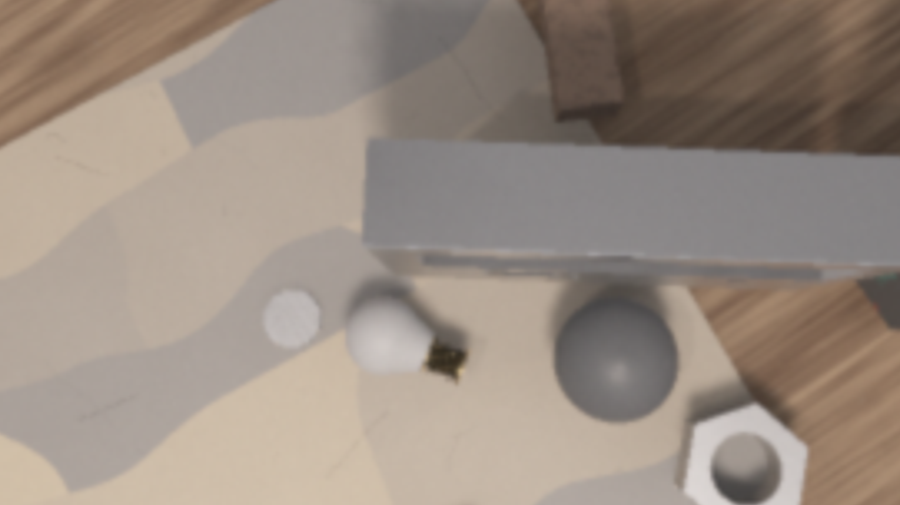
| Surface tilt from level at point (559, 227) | 0 degrees |
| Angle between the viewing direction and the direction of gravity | 5 degrees |
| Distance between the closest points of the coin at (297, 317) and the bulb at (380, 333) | 1.3 centimeters |
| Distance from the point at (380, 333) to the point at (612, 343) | 7.8 centimeters |
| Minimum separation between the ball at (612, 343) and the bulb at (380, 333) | 2.9 centimeters |
